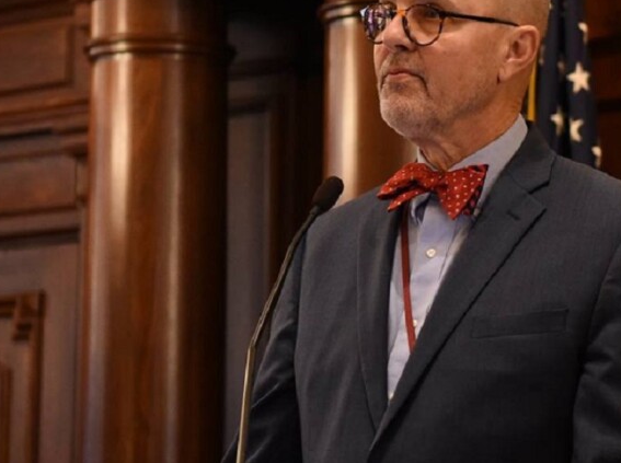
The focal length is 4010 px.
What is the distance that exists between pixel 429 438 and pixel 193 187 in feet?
13.0

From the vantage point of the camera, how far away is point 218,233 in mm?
9851

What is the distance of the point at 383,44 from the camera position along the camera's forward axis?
20.5 ft

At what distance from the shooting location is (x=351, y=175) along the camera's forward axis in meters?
8.67

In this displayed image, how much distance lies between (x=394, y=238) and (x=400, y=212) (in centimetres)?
6

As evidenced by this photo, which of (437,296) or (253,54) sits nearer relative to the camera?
(437,296)

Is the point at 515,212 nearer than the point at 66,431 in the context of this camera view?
Yes

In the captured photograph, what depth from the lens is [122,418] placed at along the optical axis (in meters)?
9.44

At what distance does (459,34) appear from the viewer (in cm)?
631

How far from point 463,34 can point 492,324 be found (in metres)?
0.61

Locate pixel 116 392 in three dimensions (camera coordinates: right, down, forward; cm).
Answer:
(-46, 38, 946)

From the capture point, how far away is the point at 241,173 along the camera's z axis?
34.7 feet

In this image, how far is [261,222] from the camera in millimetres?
10422

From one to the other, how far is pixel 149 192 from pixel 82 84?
1.51m

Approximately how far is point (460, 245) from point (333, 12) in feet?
9.18

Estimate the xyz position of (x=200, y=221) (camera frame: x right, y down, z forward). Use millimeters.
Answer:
(-266, -24, 9749)

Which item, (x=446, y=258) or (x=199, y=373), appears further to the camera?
(x=199, y=373)

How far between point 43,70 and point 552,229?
539 cm

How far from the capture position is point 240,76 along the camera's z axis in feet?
34.8

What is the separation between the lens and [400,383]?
5.91m

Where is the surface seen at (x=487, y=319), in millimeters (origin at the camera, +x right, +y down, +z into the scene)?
(261, 129, 5903)
